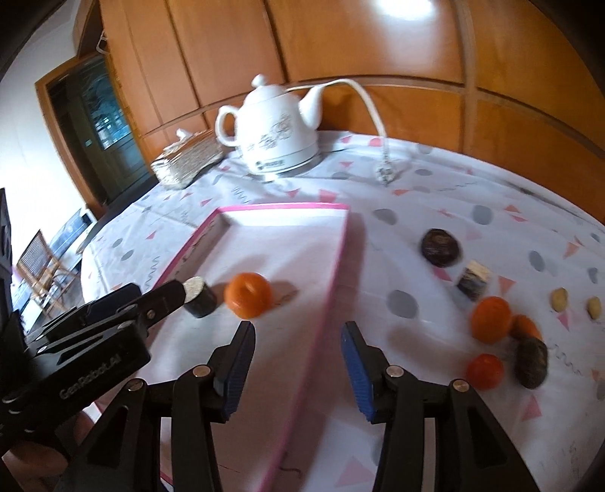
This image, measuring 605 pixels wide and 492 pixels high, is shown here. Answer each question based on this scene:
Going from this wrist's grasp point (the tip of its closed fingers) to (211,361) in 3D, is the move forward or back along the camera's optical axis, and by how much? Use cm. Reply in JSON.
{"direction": "back", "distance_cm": 4.6}

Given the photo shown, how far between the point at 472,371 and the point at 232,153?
672 mm

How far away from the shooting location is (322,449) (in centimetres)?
12.0

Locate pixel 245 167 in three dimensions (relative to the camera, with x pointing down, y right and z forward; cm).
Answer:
(-22.0, -11.8, 48.7)

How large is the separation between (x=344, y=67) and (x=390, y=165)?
23.8 centimetres

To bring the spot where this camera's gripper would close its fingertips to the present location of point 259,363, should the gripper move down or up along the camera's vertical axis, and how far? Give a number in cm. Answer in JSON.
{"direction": "down", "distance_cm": 4.3}

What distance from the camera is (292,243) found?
26.5 cm

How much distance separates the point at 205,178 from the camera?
0.512 metres

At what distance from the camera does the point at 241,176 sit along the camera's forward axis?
0.449 meters

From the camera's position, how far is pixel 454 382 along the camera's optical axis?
0.064m

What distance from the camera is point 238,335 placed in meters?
0.103

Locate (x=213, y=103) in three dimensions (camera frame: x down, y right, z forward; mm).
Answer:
(-513, -269, 575)

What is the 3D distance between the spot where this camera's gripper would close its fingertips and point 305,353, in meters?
0.054

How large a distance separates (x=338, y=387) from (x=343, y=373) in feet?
0.038

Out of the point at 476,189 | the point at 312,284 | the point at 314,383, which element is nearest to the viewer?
the point at 314,383

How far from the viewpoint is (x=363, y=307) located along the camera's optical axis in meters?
0.190

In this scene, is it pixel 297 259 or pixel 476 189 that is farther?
pixel 476 189

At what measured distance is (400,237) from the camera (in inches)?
9.08

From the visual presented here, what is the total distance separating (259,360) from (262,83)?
425 millimetres

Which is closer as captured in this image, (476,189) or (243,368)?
(243,368)

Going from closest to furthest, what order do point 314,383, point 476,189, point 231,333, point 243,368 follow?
1. point 243,368
2. point 314,383
3. point 231,333
4. point 476,189

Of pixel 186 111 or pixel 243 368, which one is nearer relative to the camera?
pixel 243 368

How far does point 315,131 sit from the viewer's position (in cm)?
38.0

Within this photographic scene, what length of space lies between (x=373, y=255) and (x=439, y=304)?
3.28 inches

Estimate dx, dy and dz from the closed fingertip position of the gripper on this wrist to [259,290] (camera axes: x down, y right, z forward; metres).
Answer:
(-0.015, -0.032, 0.060)

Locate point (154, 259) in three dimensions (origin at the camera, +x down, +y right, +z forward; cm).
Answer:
(-0.9, -23.0, 32.3)

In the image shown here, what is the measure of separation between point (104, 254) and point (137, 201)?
262 mm
